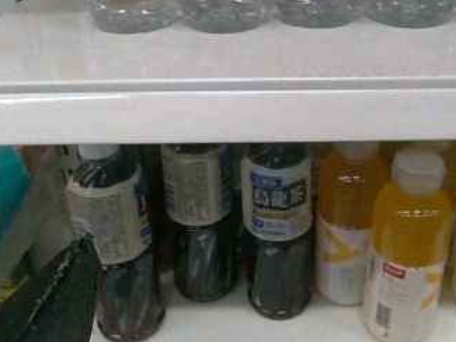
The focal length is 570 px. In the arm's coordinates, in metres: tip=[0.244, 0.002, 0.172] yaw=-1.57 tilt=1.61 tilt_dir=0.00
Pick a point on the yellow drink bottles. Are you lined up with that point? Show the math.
Yellow drink bottles: at (410, 241)
Going straight down, the gripper lands: below the image
Offset right in the image ≈ 0.097 m
Offset up in the image ≈ 0.279 m
Image right, in the arm's axes = (cos(yaw), sin(yaw)) = (cos(-1.57), sin(-1.57)) = (0.001, -1.000)
Image up, in the arm's axes = (-sin(yaw), cos(yaw)) = (1.000, 0.001)
Move = offset right × image right + offset up × image up = 0.097 × (0.001, -1.000) + 0.279 × (1.000, 0.001) = (0.279, -0.097) m
New position = tip + move = (0.244, 0.002) + (0.279, -0.097) = (0.523, -0.095) m
Length of the move = √(0.279² + (-0.097)²) = 0.295 m
Lined up (within 0.02 m)? 0.295 ≥ 0.02, so no
